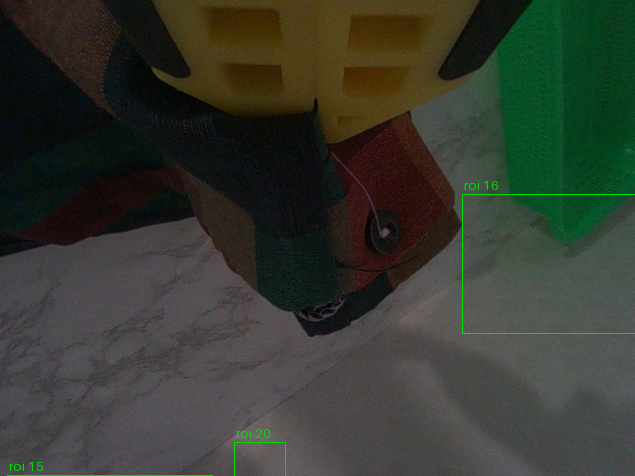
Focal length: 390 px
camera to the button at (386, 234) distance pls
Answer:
4.1 in.
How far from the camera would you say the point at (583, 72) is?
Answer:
21.9 in.
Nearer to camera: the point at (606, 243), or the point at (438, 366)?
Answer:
The point at (438, 366).
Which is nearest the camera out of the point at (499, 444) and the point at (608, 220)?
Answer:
The point at (499, 444).
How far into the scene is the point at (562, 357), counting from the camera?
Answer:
16.8 in.
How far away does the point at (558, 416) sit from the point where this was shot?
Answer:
14.8 in.
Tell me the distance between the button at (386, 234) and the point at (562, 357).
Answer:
16.9 in.
